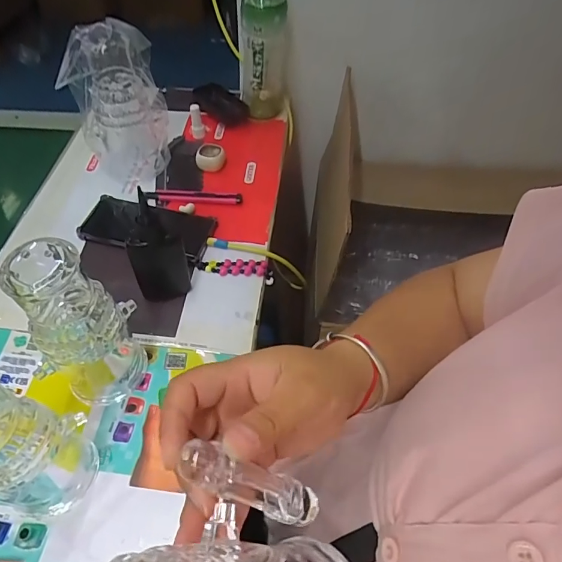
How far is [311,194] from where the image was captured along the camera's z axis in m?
0.928

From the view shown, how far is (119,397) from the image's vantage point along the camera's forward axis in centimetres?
40.3

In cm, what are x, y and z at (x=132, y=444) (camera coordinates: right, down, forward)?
(-13.9, 15.3, 37.7)

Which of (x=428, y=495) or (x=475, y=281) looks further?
(x=475, y=281)

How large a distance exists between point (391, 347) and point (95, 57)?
1.508 feet

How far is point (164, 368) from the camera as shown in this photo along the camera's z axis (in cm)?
43.0

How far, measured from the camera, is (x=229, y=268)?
0.509 m

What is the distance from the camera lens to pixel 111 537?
332 millimetres

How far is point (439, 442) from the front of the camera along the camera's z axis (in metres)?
0.249

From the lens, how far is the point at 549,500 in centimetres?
19.6

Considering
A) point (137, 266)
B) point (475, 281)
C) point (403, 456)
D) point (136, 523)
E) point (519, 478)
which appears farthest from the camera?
point (137, 266)

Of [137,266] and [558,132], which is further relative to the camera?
[558,132]

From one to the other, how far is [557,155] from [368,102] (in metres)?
0.365

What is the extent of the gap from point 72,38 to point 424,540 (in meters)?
0.585

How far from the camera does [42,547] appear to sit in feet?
1.052

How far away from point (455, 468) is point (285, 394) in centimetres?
10.2

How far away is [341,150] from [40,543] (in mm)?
719

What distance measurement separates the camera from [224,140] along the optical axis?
2.146 feet

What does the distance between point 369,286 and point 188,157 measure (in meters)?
0.403

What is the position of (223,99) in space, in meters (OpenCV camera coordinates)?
(-0.098, -0.298, 0.721)

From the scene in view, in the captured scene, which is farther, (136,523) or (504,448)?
(136,523)

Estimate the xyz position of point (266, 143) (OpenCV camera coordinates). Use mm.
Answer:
(-26, -208, 668)

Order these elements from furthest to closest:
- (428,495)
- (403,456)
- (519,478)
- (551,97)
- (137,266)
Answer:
1. (551,97)
2. (137,266)
3. (403,456)
4. (428,495)
5. (519,478)
